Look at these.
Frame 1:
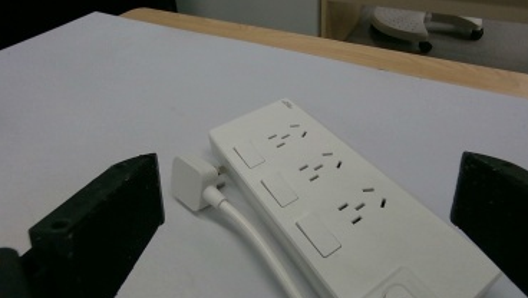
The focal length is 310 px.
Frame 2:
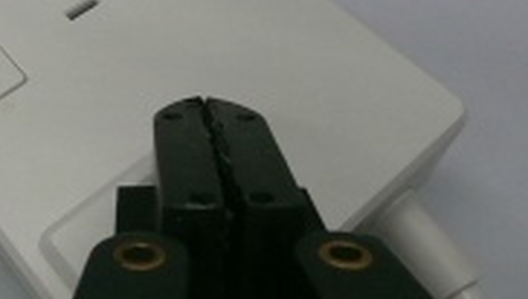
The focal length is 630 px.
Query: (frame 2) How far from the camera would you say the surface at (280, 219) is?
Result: 3.0 inches
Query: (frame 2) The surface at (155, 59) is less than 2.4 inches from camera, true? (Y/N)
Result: N
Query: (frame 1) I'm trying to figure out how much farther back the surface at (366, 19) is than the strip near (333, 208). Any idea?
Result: 66.7 inches
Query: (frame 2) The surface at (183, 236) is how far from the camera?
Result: 3.0 inches
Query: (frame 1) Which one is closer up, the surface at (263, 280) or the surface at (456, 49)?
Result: the surface at (263, 280)
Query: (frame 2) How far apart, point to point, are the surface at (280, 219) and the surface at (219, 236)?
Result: 0.3 inches
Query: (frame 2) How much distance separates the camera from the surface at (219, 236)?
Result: 3.0 inches
